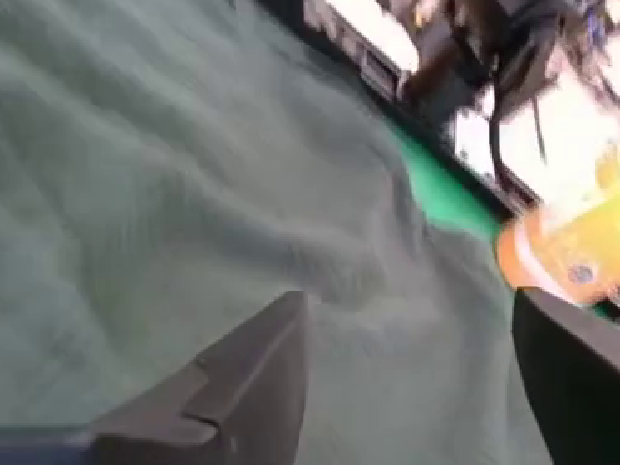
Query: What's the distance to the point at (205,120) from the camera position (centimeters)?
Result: 29.3cm
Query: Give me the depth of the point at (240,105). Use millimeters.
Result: 324mm
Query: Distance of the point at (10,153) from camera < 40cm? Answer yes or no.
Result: Yes
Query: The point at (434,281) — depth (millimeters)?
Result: 340mm
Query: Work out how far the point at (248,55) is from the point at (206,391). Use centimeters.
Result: 32.2cm
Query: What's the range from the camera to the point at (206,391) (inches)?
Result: 2.6in
